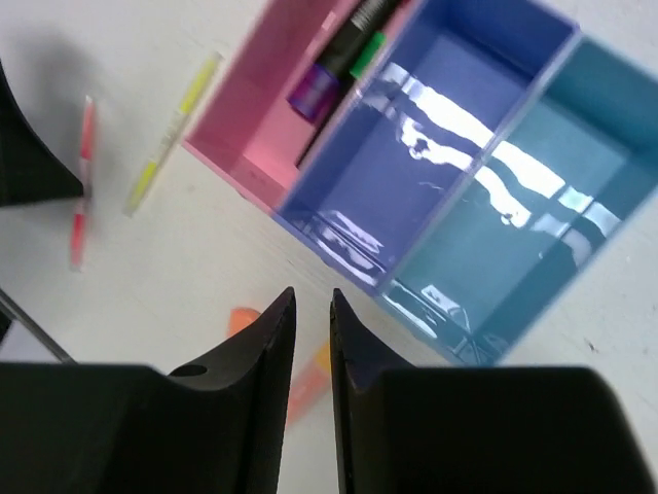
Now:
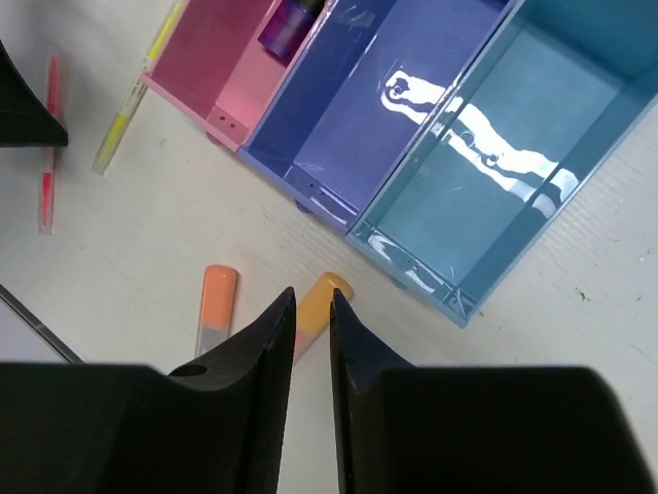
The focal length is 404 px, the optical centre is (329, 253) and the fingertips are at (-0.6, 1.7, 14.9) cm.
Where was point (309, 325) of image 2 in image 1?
[324, 369]
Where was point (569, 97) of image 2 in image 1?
[580, 163]
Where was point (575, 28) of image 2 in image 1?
[588, 103]
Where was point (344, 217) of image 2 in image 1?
[373, 273]
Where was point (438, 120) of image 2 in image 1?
[464, 184]
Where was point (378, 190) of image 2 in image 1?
[407, 249]
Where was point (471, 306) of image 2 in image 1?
[485, 355]
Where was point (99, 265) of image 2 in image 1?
[127, 302]
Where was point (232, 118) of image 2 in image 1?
[261, 172]
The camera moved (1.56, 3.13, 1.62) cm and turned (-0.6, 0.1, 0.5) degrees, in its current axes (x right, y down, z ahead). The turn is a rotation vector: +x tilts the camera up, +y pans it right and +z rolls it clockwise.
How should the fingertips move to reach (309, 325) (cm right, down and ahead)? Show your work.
In image 1: (324, 369)
Lens distortion: small
Corrected for the turn = (324, 369) rotated by (0.6, -0.1, -0.5) degrees = (324, 364)
Disparity in y = 364 − 325 = 39 px
Pixels from centre = 364 − 253 = 111 px
Depth = (focal length × move down − pixels from centre × move ahead) / disparity = (404 × 3.13 − 111 × 1.62) / 39 = (1264.52 − 179.82) / 39 = 1084.7 / 39 = 27.8 cm
Right of the camera = (x − centre x) × depth / focal length = (309 − 329) × 27.8 / 404 = -1.4 cm
Down from the camera = (y − centre y) × depth / focal length = (325 − 253) × 27.8 / 404 = 5.0 cm
From the fingertips = (right, down, depth) − fingertips = (-1.4, 5.0, 27.8) − (-0.6, 1.7, 14.9) = (-0.8, 3.3, 12.9) cm
If I closed now, would that point be between the fingertips? no
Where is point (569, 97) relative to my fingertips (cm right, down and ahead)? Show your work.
In image 1: (580, 163)
Lens distortion: small
Corrected for the turn = (580, 163) rotated by (0.6, -0.1, -0.5) degrees = (579, 156)
Disparity in y = 156 − 97 = 59 px
Pixels from centre = 156 − 253 = -97 px
Depth = (focal length × move down − pixels from centre × move ahead) / disparity = (404 × 3.13 − (-97) × 1.62) / 59 = (1264.52 − (-157.14)) / 59 = 1421.66 / 59 = 24.1 cm
Right of the camera ≈ 14.5 cm
Down from the camera ≈ -9.4 cm
From the fingertips = (right, down, depth) − fingertips = (14.5, -9.4, 24.1) − (-0.6, 1.7, 14.9) = (15.1, -11.1, 9.2) cm
If I closed now, would that point be between the fingertips? no
